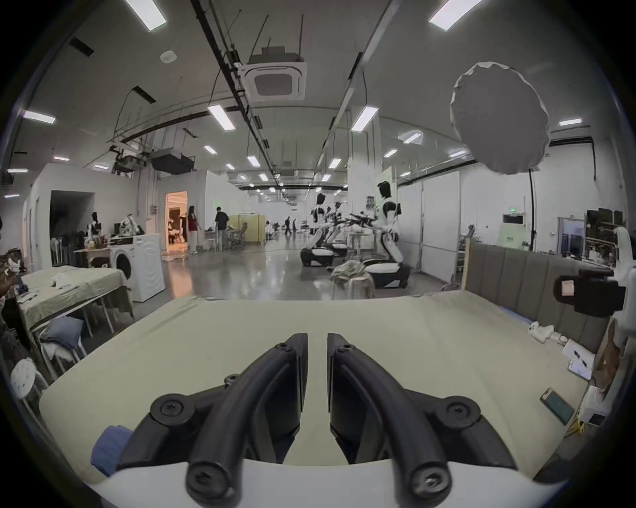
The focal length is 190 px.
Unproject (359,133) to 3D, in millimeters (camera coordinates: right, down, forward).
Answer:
(1451, -4295, 5650)

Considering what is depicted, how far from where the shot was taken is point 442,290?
243.3cm

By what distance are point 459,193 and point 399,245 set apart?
82.33 inches

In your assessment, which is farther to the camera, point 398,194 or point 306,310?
point 398,194

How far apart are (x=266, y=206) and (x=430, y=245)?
648.4 centimetres

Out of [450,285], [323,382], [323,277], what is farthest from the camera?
[323,277]

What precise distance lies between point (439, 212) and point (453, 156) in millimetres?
7444

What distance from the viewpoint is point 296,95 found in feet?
8.48

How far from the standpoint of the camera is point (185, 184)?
577.0 cm

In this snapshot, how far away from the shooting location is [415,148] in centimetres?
714.2

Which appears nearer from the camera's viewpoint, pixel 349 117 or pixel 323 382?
pixel 323 382

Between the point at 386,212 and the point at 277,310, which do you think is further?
the point at 386,212

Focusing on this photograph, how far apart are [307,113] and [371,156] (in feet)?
9.48

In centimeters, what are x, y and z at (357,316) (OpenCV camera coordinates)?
(18.8, 29.8, 87.0)

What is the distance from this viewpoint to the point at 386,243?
266.9 cm

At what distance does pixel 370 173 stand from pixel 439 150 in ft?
15.35

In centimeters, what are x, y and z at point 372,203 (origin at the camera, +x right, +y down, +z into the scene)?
(177.6, -168.2, 587.8)

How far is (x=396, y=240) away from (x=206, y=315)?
2666mm

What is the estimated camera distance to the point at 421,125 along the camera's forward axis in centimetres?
576.5

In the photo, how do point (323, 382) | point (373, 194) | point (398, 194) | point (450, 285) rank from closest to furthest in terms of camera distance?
point (323, 382) < point (450, 285) < point (398, 194) < point (373, 194)

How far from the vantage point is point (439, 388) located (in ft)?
1.20

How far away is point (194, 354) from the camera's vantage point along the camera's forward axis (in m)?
0.50

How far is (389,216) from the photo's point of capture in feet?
8.05
